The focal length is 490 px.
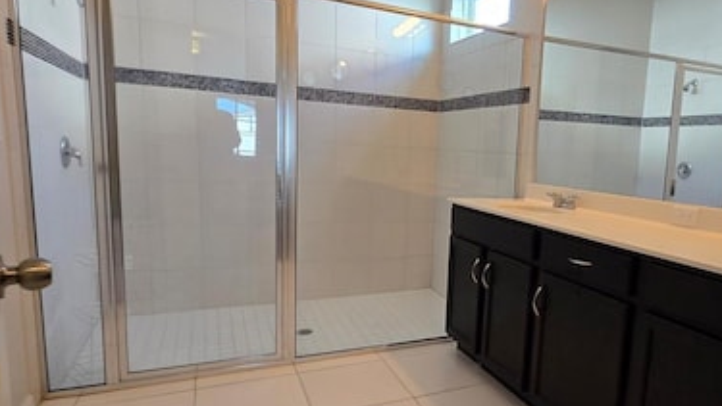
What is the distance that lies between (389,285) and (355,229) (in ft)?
1.60

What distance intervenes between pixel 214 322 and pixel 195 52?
5.08 ft

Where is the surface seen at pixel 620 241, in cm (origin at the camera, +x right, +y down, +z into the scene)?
(85, 13, 144)

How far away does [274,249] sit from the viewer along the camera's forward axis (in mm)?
2851

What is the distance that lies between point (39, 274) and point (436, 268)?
9.97 feet

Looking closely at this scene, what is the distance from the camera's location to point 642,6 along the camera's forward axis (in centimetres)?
196

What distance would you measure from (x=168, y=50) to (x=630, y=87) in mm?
2481

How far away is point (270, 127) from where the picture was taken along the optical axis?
2998mm

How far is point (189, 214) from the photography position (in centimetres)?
309

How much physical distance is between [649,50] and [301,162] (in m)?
2.19

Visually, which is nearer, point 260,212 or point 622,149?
point 622,149

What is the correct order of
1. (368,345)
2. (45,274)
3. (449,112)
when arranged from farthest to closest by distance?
1. (449,112)
2. (368,345)
3. (45,274)

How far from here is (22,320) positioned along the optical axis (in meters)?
2.15

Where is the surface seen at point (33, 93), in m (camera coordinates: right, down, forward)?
(-1.23, -0.42, 2.22)

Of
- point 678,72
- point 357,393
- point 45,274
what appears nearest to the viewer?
point 45,274

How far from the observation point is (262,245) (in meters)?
3.05

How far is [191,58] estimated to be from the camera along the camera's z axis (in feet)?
10.0

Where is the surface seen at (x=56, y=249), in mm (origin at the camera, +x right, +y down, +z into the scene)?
(-1243, 203, 2377)

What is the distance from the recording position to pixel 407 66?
3.52 m

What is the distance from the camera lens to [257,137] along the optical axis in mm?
3040

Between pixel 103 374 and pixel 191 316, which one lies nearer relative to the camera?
pixel 103 374

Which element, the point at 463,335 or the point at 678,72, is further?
the point at 463,335

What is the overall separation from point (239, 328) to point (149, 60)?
1.56 metres
